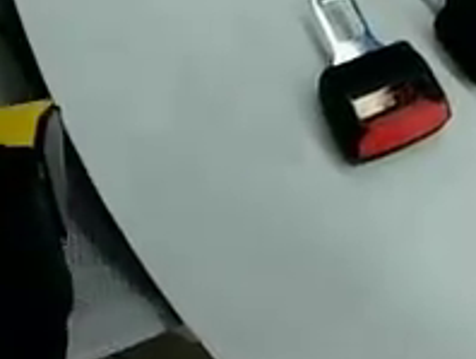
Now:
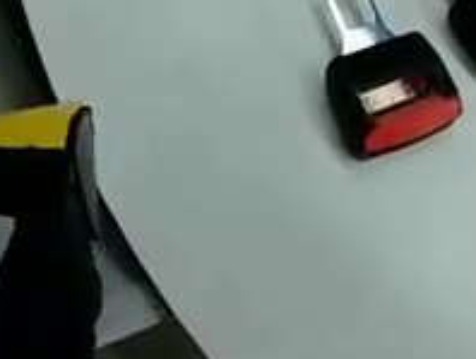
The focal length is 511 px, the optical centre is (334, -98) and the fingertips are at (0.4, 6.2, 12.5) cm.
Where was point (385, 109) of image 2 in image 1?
[376, 115]
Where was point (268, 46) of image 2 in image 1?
[260, 61]
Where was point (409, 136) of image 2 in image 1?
[401, 140]
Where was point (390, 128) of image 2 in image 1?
[382, 133]
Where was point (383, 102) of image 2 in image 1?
[374, 108]
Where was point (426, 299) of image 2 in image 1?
[423, 299]
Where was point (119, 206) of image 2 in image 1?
[123, 220]
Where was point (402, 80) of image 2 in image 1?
[391, 87]
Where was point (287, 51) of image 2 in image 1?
[279, 65]
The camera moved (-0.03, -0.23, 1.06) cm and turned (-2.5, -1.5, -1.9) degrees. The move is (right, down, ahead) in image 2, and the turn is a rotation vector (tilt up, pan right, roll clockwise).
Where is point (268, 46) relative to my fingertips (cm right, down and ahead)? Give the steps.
Same point in image 1: (260, 61)
Lens distortion: too large to triangulate
Estimated depth ≈ 23.5 cm
Right of the camera ≈ -3.2 cm
Down from the camera ≈ 6.8 cm
From the fingertips = (right, down, depth) - fingertips = (-3.2, 6.8, 23.5) - (0.4, 6.2, 12.5) = (-3.6, 0.6, 11.0) cm
Between the fingers? no
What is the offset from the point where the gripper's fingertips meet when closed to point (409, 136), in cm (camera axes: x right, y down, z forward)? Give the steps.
Same point in image 1: (401, 140)
Lens distortion: too large to triangulate
Estimated depth ≈ 20.4 cm
Right of the camera ≈ 3.3 cm
Down from the camera ≈ 10.1 cm
From the fingertips = (right, down, depth) - fingertips = (3.3, 10.1, 20.4) - (0.4, 6.2, 12.5) = (2.9, 3.9, 7.9) cm
Between the fingers? no
